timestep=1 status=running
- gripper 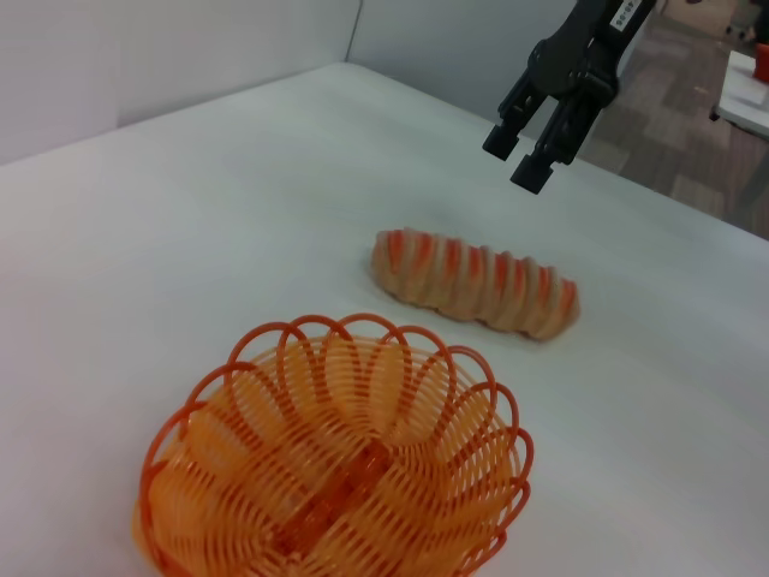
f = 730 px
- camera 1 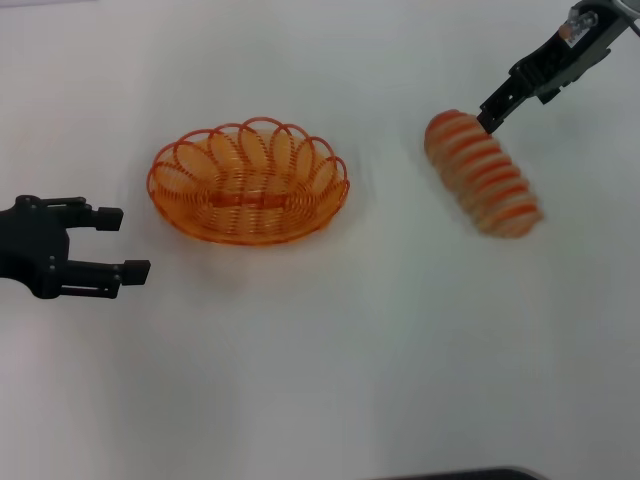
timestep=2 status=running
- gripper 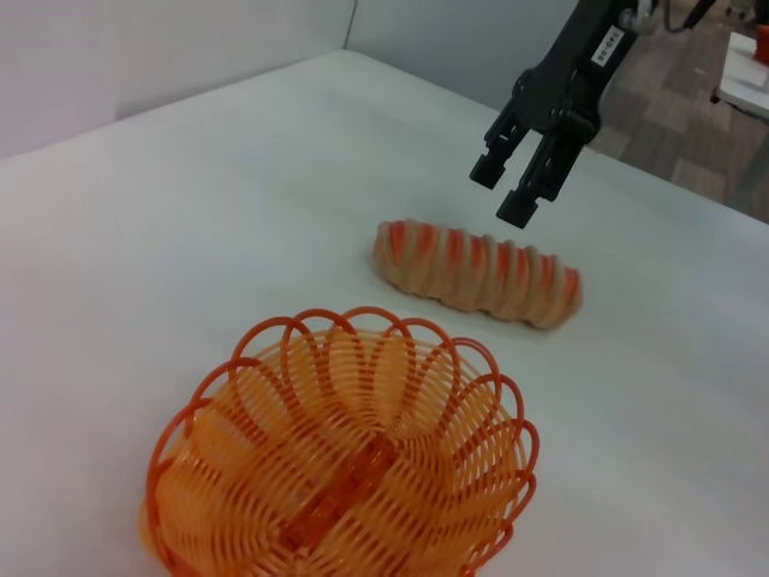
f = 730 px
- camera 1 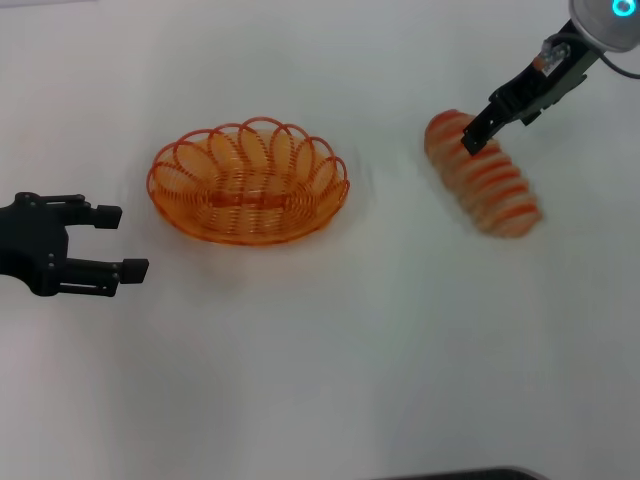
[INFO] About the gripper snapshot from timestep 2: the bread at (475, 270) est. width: 5.2 cm.
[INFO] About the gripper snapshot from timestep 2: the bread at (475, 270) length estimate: 13.6 cm.
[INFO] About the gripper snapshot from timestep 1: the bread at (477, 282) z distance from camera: 45.0 cm.
